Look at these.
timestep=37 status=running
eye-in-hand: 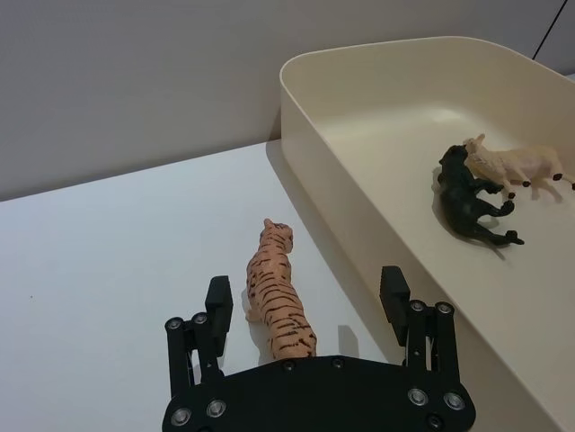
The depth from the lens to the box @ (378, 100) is 34.6 centimeters.
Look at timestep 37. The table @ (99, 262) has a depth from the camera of 23.2 centimeters.
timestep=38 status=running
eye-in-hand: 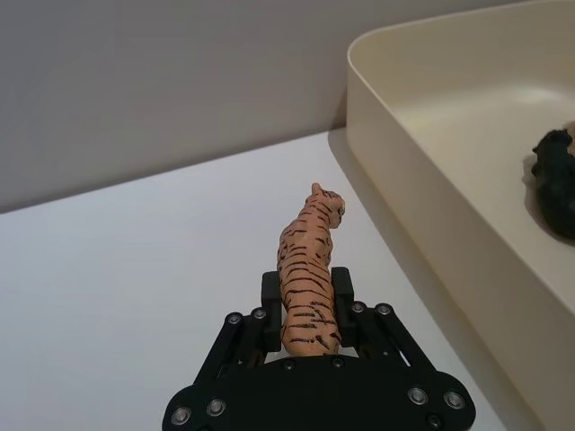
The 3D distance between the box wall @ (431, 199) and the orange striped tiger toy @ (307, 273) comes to 8.3 centimeters.
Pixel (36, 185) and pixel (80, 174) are 3.0 centimeters apart.
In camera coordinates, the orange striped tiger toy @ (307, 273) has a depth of 16.1 centimeters.
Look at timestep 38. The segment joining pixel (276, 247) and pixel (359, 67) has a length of 14.3 centimeters.
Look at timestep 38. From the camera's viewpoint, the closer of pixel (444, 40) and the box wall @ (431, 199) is the box wall @ (431, 199).
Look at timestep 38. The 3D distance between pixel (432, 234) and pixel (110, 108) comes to 21.7 centimeters.
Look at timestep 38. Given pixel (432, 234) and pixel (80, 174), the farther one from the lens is pixel (80, 174).
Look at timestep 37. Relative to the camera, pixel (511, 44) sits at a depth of 39.7 centimeters.
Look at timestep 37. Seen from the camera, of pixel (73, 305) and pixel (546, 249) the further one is pixel (546, 249).
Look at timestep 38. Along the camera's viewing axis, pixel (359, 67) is 25.5 centimeters out.
